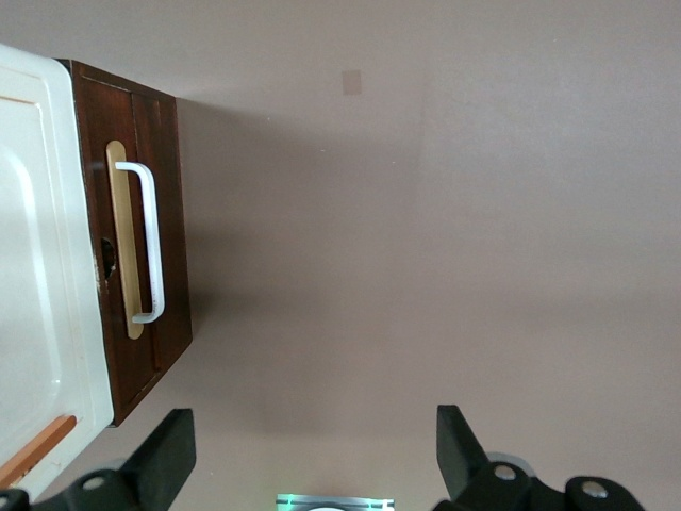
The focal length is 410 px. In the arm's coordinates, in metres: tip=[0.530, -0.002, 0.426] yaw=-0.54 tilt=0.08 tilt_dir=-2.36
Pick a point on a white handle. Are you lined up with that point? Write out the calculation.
White handle: at (140, 169)
Spot straight below the gripper: (338, 225)
Error right in the image ≈ -0.191 m
Error up in the image ≈ 0.081 m
Image right, in the arm's axes = (cos(yaw), sin(yaw)) = (cos(-0.54), sin(-0.54)) = (0.858, -0.514)
Image up, in the arm's axes = (-sin(yaw), cos(yaw)) = (0.514, 0.858)
Move = error right × image right + error up × image up = -0.191 × (0.858, -0.514) + 0.081 × (0.514, 0.858) = (-0.122, 0.168) m
Target = tip + move = (0.530, -0.002) + (-0.122, 0.168) = (0.408, 0.166) m
Length of the move = √((-0.122)² + 0.168²) = 0.208 m
Lined up (within 0.02 m)? 0.208 ≥ 0.02, so no
